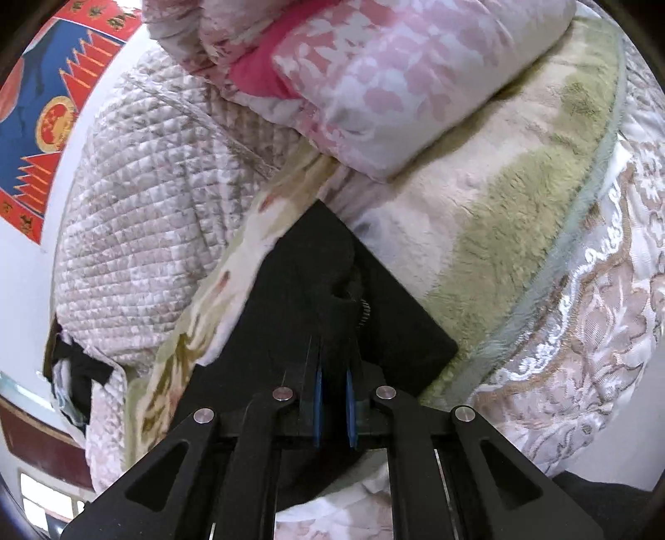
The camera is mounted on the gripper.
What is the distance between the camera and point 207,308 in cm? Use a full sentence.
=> Point 207,308 is at a depth of 41.5 cm.
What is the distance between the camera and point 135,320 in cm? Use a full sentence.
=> Point 135,320 is at a depth of 55.2 cm.
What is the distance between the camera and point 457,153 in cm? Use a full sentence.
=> Point 457,153 is at a depth of 15.5 cm.
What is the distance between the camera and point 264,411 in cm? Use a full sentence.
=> Point 264,411 is at a depth of 6.9 cm.
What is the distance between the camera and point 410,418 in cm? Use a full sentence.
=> Point 410,418 is at a depth of 6.4 cm.
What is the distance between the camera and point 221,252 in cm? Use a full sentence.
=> Point 221,252 is at a depth of 54.3 cm.
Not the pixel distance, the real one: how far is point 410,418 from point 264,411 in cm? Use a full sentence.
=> Measured point to point, point 410,418 and point 264,411 are 4.4 cm apart.
